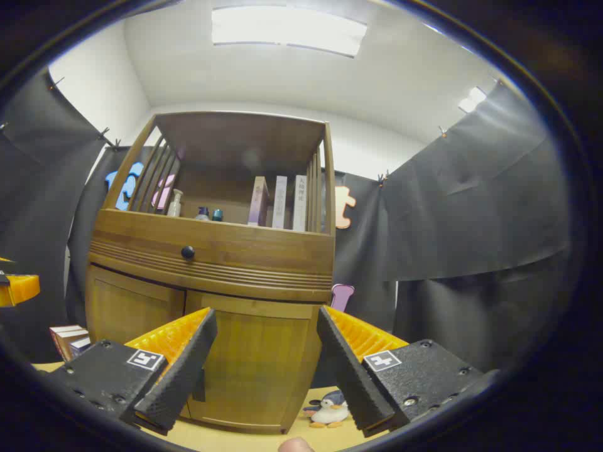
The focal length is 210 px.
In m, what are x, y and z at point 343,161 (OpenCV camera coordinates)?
(0.468, -0.764, 2.006)

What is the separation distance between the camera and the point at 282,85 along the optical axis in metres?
1.911

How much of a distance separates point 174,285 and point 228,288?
0.356 feet

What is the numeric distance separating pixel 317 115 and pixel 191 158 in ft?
7.113

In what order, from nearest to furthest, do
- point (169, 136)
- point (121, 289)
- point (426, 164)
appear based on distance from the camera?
point (121, 289) < point (169, 136) < point (426, 164)

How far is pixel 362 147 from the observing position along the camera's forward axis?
2.185 m

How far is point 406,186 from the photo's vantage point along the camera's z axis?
107.2 cm

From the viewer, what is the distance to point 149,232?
0.322 metres

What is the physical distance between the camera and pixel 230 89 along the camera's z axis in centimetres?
186.9

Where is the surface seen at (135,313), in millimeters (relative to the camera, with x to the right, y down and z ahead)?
(-318, 201, 260)

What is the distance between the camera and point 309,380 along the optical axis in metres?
0.306

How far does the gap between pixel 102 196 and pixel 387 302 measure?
1.732m

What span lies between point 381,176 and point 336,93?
164.3cm

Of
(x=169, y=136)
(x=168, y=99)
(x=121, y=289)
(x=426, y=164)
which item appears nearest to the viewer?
(x=121, y=289)

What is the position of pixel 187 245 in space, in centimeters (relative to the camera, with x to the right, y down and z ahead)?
(-21.3, 4.1, 33.4)

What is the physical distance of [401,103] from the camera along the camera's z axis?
6.614ft

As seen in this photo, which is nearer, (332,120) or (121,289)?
(121,289)

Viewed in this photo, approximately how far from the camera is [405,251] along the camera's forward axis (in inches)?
36.41

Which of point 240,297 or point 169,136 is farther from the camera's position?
point 169,136

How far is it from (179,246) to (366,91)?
279.8 cm

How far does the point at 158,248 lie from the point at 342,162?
6.554 ft

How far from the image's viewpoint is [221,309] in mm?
316
